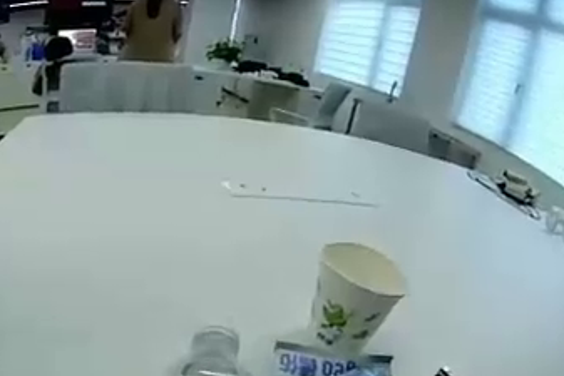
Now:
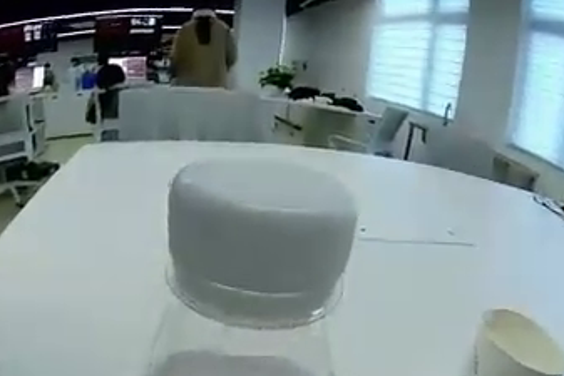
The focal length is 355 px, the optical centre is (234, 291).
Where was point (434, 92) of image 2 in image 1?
[381, 70]
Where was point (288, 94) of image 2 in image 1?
[234, 67]
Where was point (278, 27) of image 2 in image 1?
[232, 2]
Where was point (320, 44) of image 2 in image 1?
[273, 20]
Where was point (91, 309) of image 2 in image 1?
[17, 252]
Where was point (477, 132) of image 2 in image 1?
[420, 111]
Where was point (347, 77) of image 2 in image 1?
[296, 53]
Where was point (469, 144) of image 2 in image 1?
[409, 121]
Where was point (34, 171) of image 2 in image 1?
out of view
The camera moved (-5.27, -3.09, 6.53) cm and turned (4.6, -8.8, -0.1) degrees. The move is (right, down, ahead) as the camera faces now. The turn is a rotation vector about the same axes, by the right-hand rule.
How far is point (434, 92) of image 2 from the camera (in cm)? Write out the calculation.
In image 1: (381, 70)
Lens distortion: too large to triangulate
Depth ≈ 267.4 cm
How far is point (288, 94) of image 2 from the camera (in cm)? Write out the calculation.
In image 1: (234, 67)
Lens distortion: too large to triangulate
Depth ≈ 311.0 cm
